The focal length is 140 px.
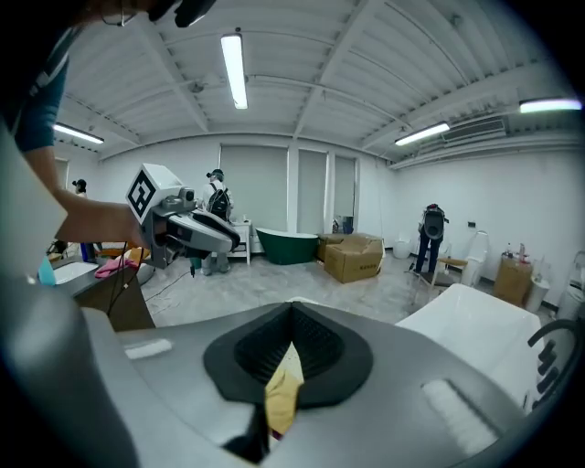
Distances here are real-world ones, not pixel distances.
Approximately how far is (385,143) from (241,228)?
419.8 cm

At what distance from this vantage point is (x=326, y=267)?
98.30 inches

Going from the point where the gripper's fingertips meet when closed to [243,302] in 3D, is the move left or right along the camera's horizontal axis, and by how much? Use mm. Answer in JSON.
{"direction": "left", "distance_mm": 559}

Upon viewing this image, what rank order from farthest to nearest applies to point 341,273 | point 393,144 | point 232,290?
point 393,144 > point 341,273 > point 232,290

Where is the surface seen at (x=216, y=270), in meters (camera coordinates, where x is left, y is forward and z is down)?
(1.330, 2.278, 0.645)

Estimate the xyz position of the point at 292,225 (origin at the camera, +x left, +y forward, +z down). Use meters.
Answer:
(-0.041, 3.376, -0.218)

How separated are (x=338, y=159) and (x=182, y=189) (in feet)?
13.676

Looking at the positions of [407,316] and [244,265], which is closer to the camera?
[407,316]

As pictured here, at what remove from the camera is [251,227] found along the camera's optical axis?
3267 mm

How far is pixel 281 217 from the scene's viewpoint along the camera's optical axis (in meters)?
3.439

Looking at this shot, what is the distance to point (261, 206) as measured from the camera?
3.288m

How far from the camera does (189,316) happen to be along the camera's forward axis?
3.772 ft

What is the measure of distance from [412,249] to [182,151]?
266.81 inches

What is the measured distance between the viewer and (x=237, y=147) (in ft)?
9.537

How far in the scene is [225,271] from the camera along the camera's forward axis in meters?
2.277

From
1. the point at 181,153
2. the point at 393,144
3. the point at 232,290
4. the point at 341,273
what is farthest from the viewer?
the point at 393,144

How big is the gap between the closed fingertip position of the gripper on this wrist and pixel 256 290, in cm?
191.1

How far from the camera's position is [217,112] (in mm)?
2021

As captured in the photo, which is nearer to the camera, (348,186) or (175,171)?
(175,171)

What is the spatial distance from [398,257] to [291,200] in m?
3.336

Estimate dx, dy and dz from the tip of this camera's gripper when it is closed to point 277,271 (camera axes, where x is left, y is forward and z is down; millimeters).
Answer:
(229, 2373, 620)

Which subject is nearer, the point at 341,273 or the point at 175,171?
the point at 341,273

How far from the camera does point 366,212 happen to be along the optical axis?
3700 millimetres

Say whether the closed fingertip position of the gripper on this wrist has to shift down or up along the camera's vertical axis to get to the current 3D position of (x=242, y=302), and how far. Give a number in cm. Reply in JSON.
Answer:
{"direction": "down", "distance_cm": 77.1}

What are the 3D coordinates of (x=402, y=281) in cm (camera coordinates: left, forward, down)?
(-199.2, 199.5, 83.2)

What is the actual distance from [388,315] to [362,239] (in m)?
1.336

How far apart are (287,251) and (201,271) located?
5.377 feet
